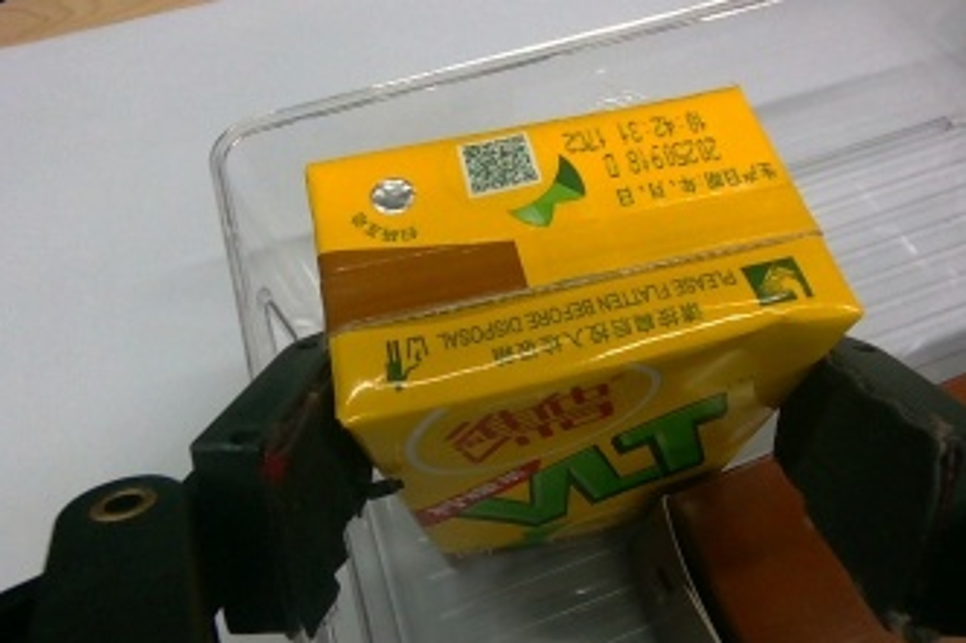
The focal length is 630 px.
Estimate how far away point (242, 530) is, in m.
0.065
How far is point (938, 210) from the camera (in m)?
0.221
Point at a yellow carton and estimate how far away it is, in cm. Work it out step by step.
Pixel: (583, 289)
Endpoints: (336, 368), (842, 277)
Size in the image = √((842 − 336)² + (368 − 277)²) = 514 px
Actual size ≈ 5.5 cm
Depth = focal length × actual size / size in the image = 630 × 5.5 / 514 = 6.7 cm
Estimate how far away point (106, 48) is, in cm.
27.4
